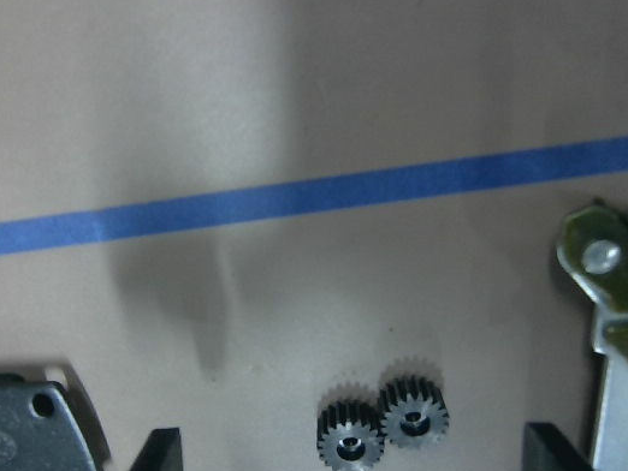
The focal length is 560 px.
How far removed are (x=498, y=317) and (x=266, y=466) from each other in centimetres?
9.4

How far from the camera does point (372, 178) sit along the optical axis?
0.158 meters

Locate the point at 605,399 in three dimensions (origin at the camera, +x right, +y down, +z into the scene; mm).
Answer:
(87, 49, 168)

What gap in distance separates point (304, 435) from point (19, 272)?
10.5 centimetres

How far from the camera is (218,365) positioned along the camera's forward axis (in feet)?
0.587

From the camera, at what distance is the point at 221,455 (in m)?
0.191

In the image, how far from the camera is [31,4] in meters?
0.143

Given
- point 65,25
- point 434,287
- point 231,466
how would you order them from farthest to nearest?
point 231,466 > point 434,287 > point 65,25

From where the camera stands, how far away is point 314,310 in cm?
17.2

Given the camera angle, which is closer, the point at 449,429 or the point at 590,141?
the point at 590,141

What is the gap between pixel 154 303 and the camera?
17.2 cm

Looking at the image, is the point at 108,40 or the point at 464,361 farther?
the point at 464,361

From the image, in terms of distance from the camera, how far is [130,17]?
0.144m

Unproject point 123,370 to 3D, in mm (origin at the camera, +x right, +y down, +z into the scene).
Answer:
(-62, 44, 179)

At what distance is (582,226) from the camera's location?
0.145m

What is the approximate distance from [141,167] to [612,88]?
0.130m

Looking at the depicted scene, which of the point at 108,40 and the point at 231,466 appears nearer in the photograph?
the point at 108,40

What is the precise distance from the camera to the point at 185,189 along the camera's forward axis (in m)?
0.160

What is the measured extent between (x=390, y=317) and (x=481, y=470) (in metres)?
0.068

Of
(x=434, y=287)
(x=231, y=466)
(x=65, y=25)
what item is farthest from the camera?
(x=231, y=466)

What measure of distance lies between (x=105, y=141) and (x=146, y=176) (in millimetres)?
14

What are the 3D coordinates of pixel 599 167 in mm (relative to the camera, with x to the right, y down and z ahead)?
(80, -19, 157)

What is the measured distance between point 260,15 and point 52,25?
0.055m
